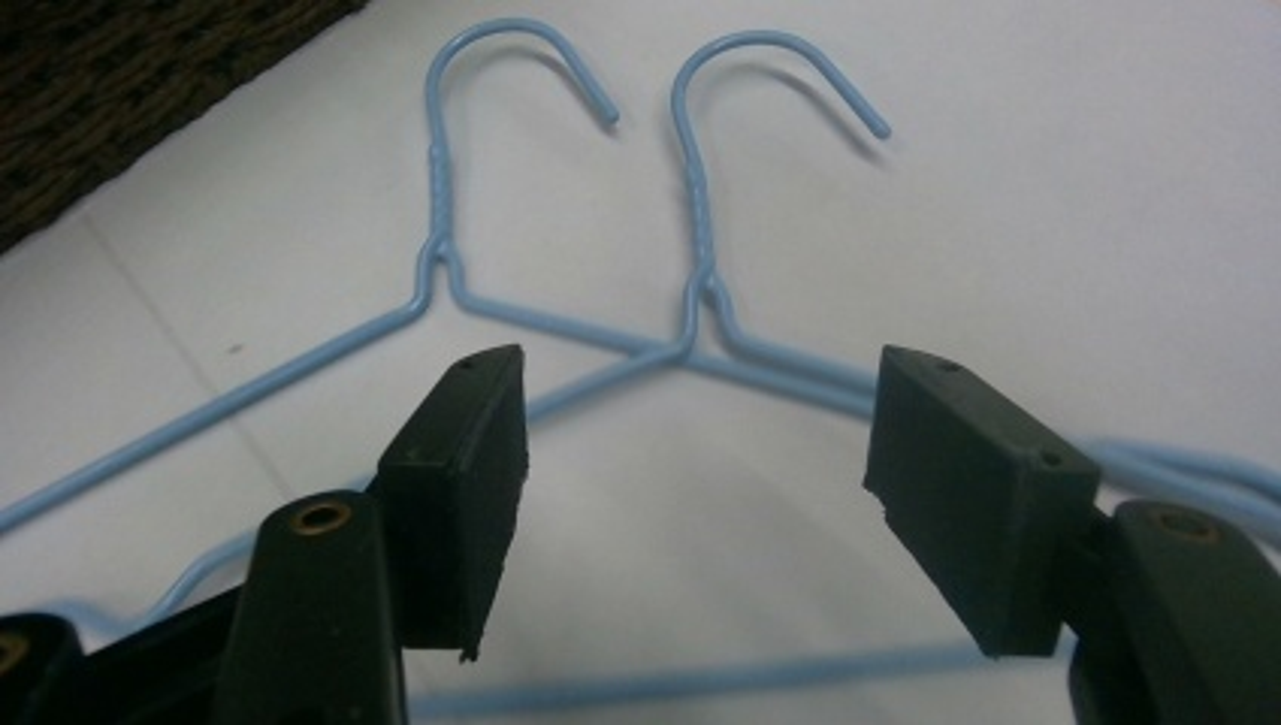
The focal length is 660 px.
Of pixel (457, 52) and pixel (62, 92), pixel (62, 92) is higher.
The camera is 16 centimeters above the table.
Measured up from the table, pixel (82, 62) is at 3 centimeters.
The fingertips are 5 centimeters off the table.
